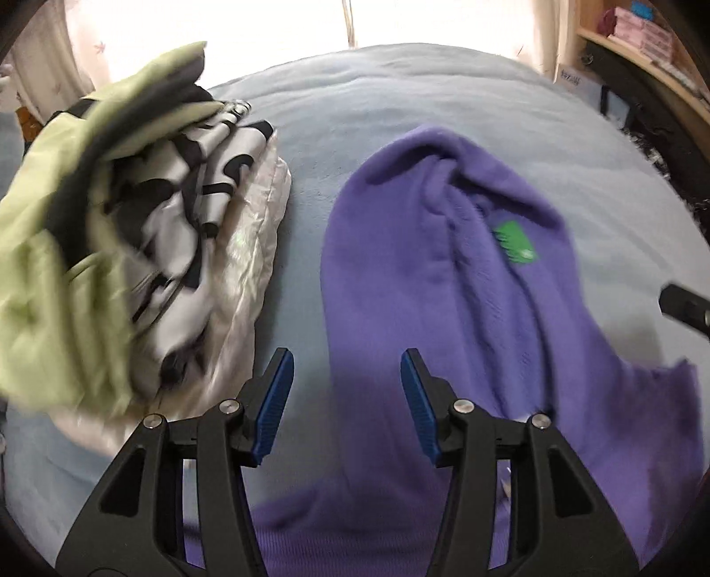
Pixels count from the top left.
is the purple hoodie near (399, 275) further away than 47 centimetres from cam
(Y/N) N
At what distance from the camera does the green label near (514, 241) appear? I'd estimate 19.6 centimetres.
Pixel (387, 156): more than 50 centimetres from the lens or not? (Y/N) N
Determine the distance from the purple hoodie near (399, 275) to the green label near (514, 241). 10.7 centimetres
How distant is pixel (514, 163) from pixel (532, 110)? Somewhere around 24.8 centimetres.
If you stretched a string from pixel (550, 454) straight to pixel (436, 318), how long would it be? My estimate is 12.9 centimetres.
